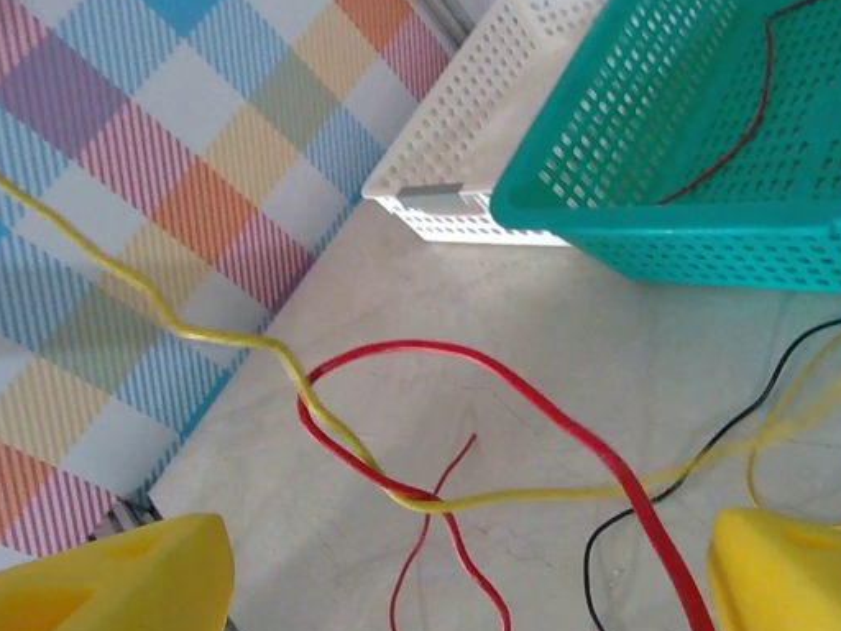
> What's the forward offset of the teal basket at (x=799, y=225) from the fingertips along the tool axis? Reply in plain English.
6.5 inches or so.
> sideways move needed to align with the teal basket? Reply in plain English.
Around 5.0 inches right.
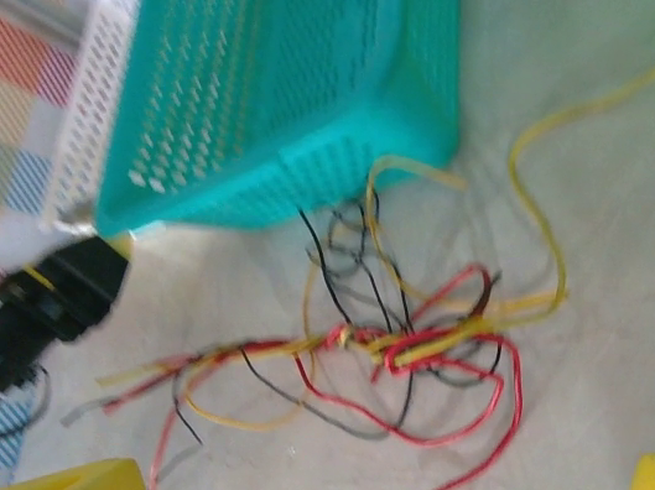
> What's the forward offset of the teal basket at (x=261, y=105) from the fingertips along the tool axis? Reply in plain English.
14.8 inches or so.
> sideways move needed to align with the teal basket at (x=261, y=105)? Reply in plain English.
Around 4.0 inches left.
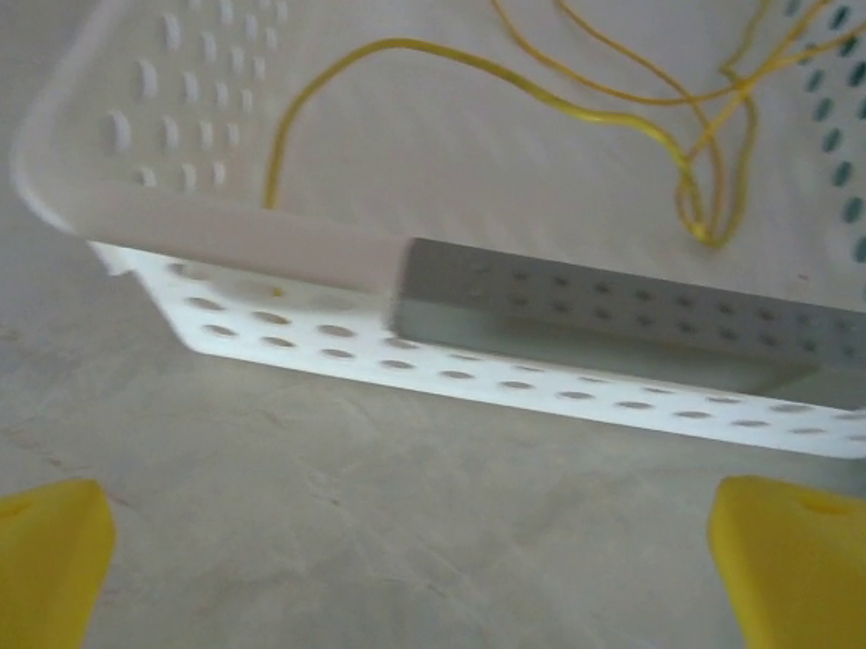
> What's the forward offset of the white basket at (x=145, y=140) from the fingertips along the tool axis? Reply in plain English.
2.3 inches or so.
> sideways move needed to align with the white basket? Reply in plain English.
Around 2.2 inches left.
